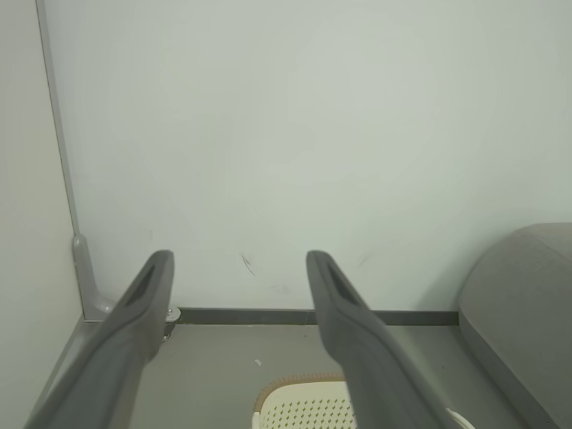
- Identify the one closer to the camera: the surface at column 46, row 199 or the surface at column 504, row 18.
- The surface at column 46, row 199
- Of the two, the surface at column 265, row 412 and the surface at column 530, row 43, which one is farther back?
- The surface at column 530, row 43
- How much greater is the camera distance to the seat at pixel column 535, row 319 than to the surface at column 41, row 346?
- 12.7 cm
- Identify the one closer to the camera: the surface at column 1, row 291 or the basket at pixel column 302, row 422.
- The surface at column 1, row 291
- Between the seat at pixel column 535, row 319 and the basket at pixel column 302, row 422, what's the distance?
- 43.7 cm
